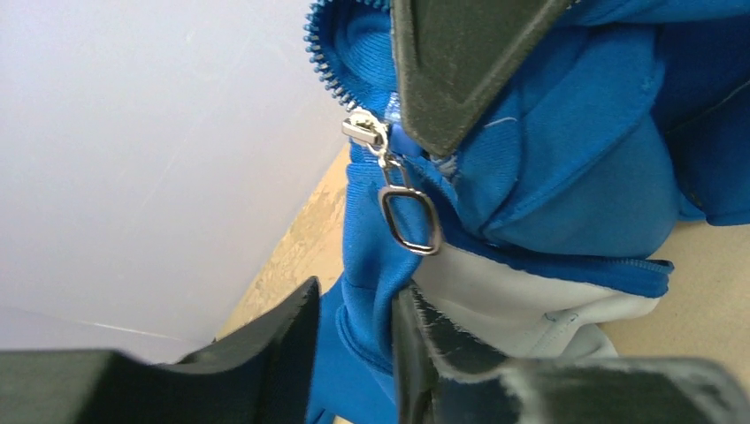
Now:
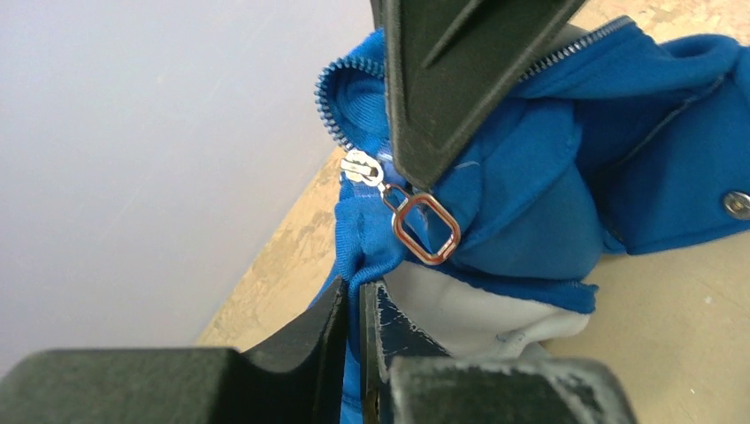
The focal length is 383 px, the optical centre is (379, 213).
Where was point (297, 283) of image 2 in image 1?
[334, 246]
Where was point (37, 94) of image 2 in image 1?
[71, 58]
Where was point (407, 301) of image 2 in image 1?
[437, 287]
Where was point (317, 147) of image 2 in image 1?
hidden
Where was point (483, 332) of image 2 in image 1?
[528, 315]
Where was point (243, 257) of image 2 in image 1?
[281, 220]
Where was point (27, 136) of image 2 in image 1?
[67, 102]
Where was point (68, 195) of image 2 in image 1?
[110, 160]
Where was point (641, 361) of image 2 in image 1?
[716, 346]
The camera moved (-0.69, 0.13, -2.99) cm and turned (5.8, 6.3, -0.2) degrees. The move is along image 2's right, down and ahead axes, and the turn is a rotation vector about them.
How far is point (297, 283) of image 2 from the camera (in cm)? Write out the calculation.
In image 1: (334, 246)
Lens distortion: small
With the camera's turn undone = (334, 246) rotated by (-5.8, -6.3, 0.2) degrees = (289, 286)
Disparity in x = 289 - 297 = -8 px, too small to triangulate
Estimated depth ~ 64.9 cm
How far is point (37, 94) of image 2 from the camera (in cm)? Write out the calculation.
In image 1: (71, 58)
Lens distortion: small
With the camera's turn undone = (71, 58) rotated by (-5.8, -6.3, 0.2) degrees = (9, 87)
Disparity in x = 9 - 37 = -28 px
Pixels from centre = 9 - 379 = -370 px
Depth = (focal length * move right - pixels from centre * move ahead) / disparity = (383 * (-0.69) - (-370) * (-2.99)) / (-28) = (-264.27 - 1106.3) / (-28) = -1370.57 / (-28) = 48.9 cm
